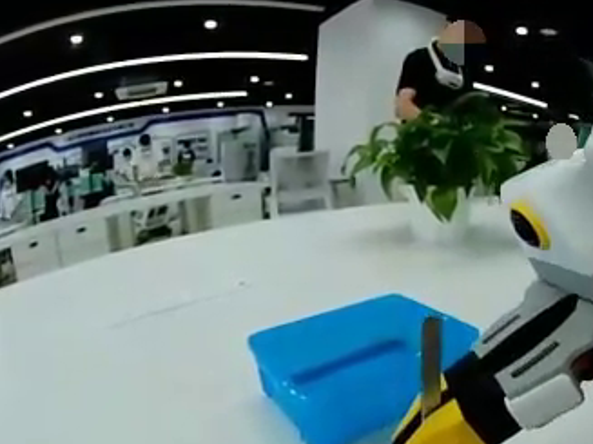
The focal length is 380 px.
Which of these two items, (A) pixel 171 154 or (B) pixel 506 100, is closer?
(B) pixel 506 100

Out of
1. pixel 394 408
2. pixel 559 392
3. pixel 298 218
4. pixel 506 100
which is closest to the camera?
pixel 559 392

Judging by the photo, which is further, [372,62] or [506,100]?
[506,100]

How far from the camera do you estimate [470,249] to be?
28.50 inches

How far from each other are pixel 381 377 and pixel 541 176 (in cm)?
17.1

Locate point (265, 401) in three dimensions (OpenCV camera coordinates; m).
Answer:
(-0.034, 0.152, 0.311)

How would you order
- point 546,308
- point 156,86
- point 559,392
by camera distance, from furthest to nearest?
point 156,86 > point 546,308 > point 559,392

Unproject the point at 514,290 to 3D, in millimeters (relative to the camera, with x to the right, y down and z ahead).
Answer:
(315, 95, 486)

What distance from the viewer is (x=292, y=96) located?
554.4 centimetres

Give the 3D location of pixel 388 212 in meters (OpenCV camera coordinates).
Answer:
(0.291, -0.030, 1.191)

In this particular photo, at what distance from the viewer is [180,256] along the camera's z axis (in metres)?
0.883

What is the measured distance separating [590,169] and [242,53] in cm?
529.8

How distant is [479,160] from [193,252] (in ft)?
2.190

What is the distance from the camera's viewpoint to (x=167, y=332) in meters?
0.479

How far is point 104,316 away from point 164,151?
5.201 m

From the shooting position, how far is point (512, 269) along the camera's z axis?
58.4cm

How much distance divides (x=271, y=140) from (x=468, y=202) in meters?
4.913

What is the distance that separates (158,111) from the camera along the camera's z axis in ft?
17.742

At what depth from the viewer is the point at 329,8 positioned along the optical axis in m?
3.637

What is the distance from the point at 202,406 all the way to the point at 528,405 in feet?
0.915

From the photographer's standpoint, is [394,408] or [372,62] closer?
[394,408]

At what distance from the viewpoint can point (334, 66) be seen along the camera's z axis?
357.1 cm

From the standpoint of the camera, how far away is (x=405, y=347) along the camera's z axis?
0.367 m
